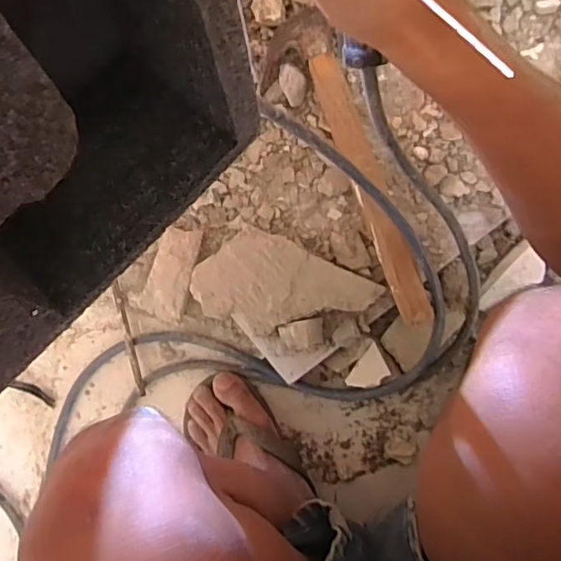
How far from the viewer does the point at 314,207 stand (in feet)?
1.806

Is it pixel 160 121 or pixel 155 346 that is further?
pixel 155 346

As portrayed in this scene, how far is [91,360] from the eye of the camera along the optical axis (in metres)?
0.634

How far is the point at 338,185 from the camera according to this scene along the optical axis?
21.04 inches

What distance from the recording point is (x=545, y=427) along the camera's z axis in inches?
7.83

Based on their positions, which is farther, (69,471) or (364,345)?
(364,345)

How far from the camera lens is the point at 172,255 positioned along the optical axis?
53.6 cm

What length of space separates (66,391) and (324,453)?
30.0cm

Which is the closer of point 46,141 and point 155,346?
point 46,141

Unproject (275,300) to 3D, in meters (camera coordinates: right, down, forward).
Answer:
(-0.005, 0.018, 0.523)

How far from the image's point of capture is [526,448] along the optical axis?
0.201 m

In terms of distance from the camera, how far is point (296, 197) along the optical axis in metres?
0.549

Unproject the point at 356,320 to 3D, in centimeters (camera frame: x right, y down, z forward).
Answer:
(7.4, 3.9, 55.6)

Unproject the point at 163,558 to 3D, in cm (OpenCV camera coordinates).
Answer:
(-4.4, 10.5, 21.4)

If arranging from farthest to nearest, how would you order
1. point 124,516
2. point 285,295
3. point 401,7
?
point 285,295
point 401,7
point 124,516

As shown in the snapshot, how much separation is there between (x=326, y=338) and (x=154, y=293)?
0.175 m

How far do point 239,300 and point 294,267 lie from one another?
6.0 centimetres

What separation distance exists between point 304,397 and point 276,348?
0.081m

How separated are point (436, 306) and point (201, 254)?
229mm

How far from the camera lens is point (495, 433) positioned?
208 mm

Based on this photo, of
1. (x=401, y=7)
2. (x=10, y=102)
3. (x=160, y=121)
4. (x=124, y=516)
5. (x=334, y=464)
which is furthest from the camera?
(x=334, y=464)

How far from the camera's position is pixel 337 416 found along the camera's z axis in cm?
60.7

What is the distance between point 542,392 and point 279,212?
1.230 feet
